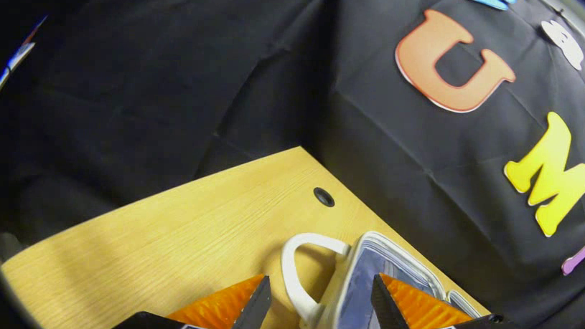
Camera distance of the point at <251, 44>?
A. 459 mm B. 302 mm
A
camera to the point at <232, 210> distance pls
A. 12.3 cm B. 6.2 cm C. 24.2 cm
C
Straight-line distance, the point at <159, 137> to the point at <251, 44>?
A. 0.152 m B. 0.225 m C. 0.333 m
C
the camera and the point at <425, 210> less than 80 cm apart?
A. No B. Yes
B
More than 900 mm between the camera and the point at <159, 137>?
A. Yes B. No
B
